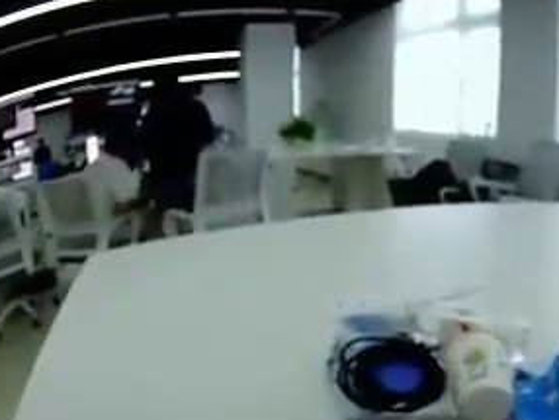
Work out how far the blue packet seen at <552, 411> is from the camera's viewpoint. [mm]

About 300 millimeters.

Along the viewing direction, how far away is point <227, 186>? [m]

That's 2.312 meters.

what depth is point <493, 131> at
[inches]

126.9 inches from the camera.

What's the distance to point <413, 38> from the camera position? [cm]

Looks like 425.9 centimeters.

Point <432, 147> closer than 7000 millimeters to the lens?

Yes

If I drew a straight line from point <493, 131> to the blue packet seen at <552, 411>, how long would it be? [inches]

I get 134.8 inches.

